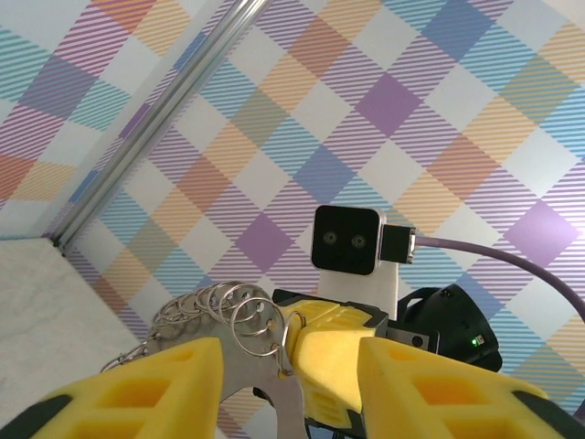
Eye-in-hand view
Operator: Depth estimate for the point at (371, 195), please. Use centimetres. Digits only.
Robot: 67.5
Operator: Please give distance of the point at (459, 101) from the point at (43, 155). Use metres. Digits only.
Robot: 0.732
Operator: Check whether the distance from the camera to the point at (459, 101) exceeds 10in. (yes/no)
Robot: Yes.
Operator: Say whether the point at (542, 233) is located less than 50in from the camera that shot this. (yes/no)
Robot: Yes.
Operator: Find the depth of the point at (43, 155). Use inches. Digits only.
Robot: 23.8
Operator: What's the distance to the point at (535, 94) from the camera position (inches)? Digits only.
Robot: 24.2
